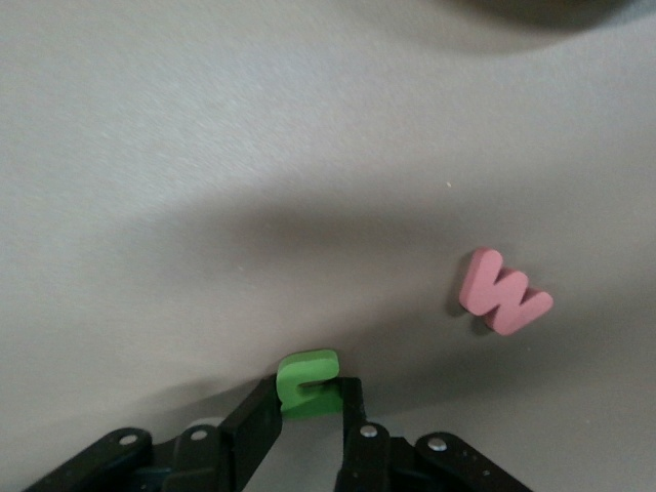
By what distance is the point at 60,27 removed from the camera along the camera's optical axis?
0.13 metres

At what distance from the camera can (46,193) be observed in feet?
0.44

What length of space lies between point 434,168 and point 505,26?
0.181ft

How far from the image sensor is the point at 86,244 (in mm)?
138

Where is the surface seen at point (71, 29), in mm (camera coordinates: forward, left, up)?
(126, 83, 71)

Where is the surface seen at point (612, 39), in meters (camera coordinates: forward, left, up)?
(0.144, -0.102, 0.077)

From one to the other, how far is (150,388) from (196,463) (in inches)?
2.47

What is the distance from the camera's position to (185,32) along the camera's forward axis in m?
0.13

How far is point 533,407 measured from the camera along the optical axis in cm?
16.7

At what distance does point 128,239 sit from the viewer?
0.14 meters

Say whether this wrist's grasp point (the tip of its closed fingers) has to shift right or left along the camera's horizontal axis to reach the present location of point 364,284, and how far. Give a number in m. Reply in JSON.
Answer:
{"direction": "right", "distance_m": 0.023}

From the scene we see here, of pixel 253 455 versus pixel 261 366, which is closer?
pixel 253 455

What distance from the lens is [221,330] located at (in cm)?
14.8

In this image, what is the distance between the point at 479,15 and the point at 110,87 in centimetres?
12.8

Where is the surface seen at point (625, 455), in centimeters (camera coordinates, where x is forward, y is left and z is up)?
(17.6, -13.1, -9.2)

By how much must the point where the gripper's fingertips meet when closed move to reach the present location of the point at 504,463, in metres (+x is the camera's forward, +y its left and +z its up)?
(0.006, -0.085, -0.030)

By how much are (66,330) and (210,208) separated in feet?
0.23

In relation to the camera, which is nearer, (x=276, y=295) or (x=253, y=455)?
(x=253, y=455)

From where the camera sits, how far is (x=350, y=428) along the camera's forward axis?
0.397 ft

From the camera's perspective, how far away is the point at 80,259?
13.8 cm

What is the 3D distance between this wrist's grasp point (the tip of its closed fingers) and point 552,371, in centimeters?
10.4

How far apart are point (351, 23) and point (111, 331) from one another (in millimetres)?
138

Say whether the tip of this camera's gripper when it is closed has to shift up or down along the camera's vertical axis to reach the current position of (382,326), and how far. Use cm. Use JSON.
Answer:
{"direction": "up", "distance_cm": 3.3}

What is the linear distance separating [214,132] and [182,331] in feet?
0.24
